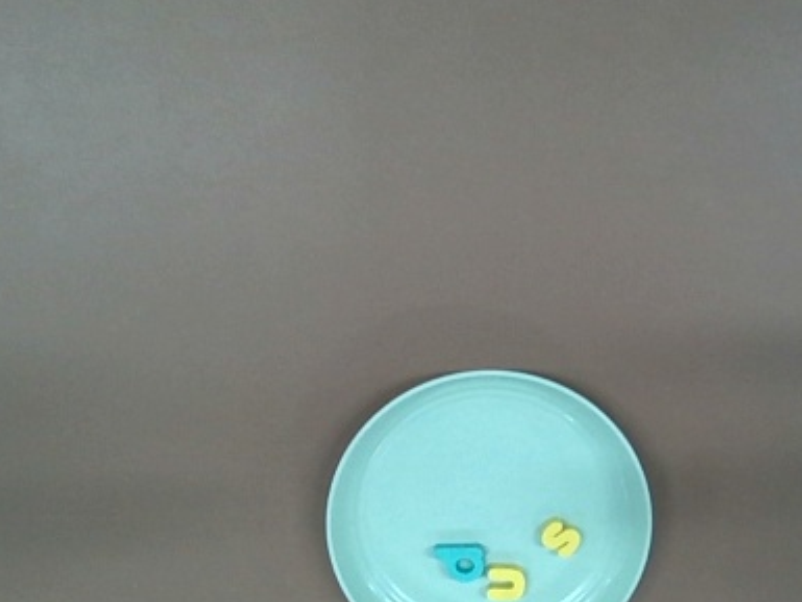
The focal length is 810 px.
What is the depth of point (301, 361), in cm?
49.0
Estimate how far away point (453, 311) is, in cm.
48.4
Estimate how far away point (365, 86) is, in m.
0.453
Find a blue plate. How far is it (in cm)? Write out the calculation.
Location: (482, 455)
Edges: (328, 522), (650, 522)
Size in the image = 650 − 328 = 322 px
Actual size ≈ 19.6 cm
Distance from the camera = focal length × actual size / size in the image = 810 × 19.6 / 322 = 49.3 cm
